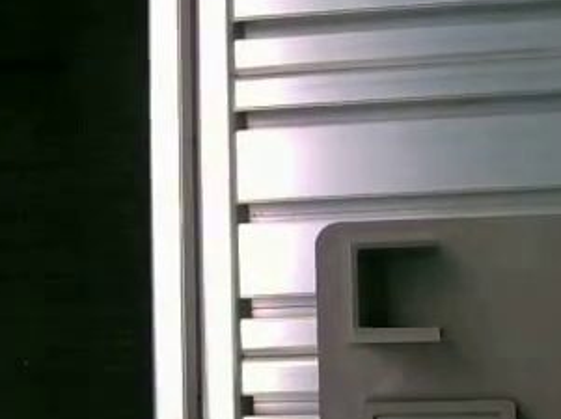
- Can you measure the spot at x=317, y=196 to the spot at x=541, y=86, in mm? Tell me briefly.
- The spot at x=541, y=86 lies at a distance from the spot at x=317, y=196 of about 103 mm.
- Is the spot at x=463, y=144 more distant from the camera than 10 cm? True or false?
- True.
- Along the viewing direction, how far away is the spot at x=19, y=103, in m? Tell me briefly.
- The spot at x=19, y=103 lies at roughly 1.261 m from the camera.
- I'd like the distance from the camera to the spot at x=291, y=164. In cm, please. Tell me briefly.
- Measured from the camera, the spot at x=291, y=164 is 31.2 cm away.
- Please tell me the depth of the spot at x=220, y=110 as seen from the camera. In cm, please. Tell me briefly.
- The range from the camera to the spot at x=220, y=110 is 31.9 cm.
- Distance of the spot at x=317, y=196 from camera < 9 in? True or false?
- False.
